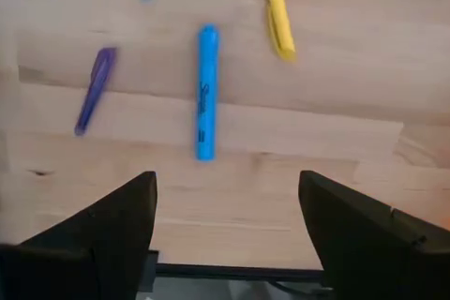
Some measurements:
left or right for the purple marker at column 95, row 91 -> Looks like left.
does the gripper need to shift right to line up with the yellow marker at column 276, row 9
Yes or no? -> yes
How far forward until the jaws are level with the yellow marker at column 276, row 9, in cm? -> I'd say 17.3 centimetres.
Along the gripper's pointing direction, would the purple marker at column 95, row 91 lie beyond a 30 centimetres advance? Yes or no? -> no
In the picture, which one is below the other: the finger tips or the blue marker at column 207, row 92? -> In the picture, the finger tips are below the blue marker at column 207, row 92.
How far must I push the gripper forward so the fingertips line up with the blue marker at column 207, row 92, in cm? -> I'd say 16.6 centimetres.
